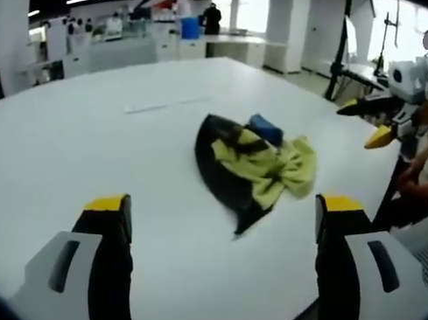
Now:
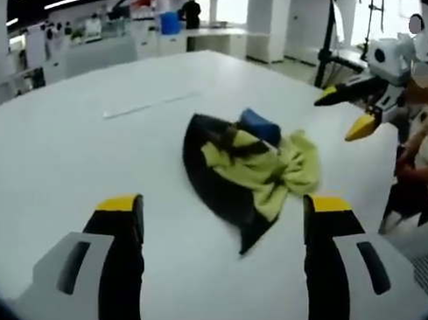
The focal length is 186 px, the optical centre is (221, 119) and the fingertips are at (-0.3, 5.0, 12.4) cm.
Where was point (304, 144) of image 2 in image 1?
[304, 149]
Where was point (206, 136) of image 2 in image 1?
[216, 133]
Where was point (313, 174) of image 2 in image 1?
[308, 174]
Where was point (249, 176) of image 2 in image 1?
[250, 170]
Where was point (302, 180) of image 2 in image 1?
[298, 179]
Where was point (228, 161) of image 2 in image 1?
[233, 156]
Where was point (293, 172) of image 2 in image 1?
[290, 171]
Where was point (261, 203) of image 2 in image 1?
[258, 193]
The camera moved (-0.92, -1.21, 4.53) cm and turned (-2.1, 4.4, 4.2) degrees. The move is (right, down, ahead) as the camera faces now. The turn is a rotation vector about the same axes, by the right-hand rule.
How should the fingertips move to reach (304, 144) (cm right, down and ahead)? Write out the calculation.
In image 1: (304, 149)
Lens distortion: small
Corrected for the turn = (304, 149) rotated by (2.1, -4.4, -4.2) degrees = (289, 136)
Disparity in x = 289 - 304 = -15 px
Pixels from centre = 289 - 221 = 68 px
Depth = (focal length · move right - pixels from centre · move ahead) / disparity = (186 · (-0.92) - 68 · 4.53) / (-15) = (-171.12 - 308.04) / (-15) = -479.16 / (-15) = 31.9 cm
Right of the camera ≈ 15.3 cm
Down from the camera ≈ 4.7 cm
Offset = (right, down, depth) - fingertips = (15.3, 4.7, 31.9) - (-0.3, 5.0, 12.4) = (15.6, -0.3, 19.5) cm
Between the fingers? no
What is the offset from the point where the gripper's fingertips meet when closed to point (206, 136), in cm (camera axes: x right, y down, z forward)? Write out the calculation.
In image 1: (216, 133)
Lens distortion: small
Corrected for the turn = (216, 133) rotated by (2.1, -4.4, -4.2) degrees = (202, 127)
Disparity in y = 127 - 136 = -9 px, too small to triangulate
Depth by eye ≈ 31.7 cm
Right of the camera = (x - centre x) · depth / focal length = (206 - 221) · 31.7 / 186 = -2.6 cm
Down from the camera = (y - centre y) · depth / focal length = (136 - 119) · 31.7 / 186 = 2.9 cm
Offset = (right, down, depth) - fingertips = (-2.6, 2.9, 31.7) - (-0.3, 5.0, 12.4) = (-2.3, -2.1, 19.3) cm
Between the fingers? no
